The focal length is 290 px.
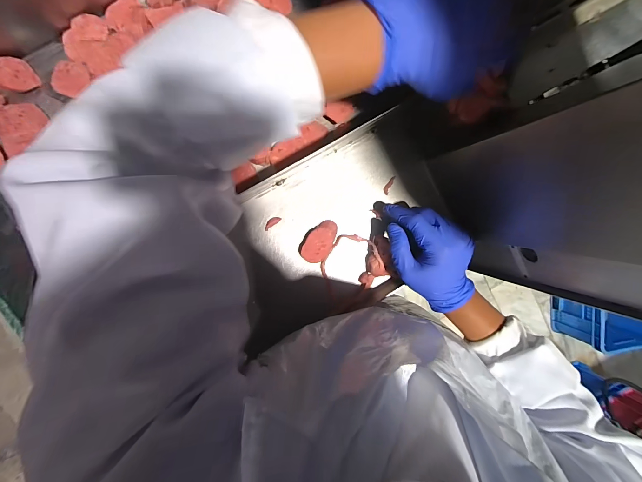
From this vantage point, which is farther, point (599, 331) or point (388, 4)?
point (599, 331)

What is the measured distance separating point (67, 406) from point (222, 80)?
17.8 cm

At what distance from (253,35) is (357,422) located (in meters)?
0.24

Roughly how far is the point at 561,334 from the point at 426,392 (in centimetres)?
170.9

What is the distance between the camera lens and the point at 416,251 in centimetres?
33.8

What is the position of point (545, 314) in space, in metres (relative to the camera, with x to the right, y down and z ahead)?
(1.143, 0.374, 1.487)

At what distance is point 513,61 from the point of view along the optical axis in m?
0.35

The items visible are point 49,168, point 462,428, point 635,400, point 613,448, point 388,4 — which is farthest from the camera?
point 635,400

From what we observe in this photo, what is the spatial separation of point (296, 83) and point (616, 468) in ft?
1.40

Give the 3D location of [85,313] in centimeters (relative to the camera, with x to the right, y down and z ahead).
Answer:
(-10.8, 3.3, 13.5)

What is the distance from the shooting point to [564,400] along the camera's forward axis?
306 mm

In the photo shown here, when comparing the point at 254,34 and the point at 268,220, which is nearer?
the point at 254,34

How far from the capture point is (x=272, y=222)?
369 mm

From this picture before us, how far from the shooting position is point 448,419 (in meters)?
0.23

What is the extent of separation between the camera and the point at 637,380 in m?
1.62

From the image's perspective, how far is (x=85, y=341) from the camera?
0.434 ft

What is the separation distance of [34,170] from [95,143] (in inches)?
1.27

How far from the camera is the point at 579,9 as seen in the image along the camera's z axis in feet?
1.25

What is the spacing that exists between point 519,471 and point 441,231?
0.20m

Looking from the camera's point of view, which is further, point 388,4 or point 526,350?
point 526,350

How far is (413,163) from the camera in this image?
0.38 meters

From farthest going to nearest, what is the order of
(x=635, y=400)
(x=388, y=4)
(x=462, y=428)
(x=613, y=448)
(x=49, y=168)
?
1. (x=635, y=400)
2. (x=613, y=448)
3. (x=462, y=428)
4. (x=388, y=4)
5. (x=49, y=168)

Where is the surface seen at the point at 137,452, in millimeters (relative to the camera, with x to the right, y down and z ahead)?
(-76, 88, 122)
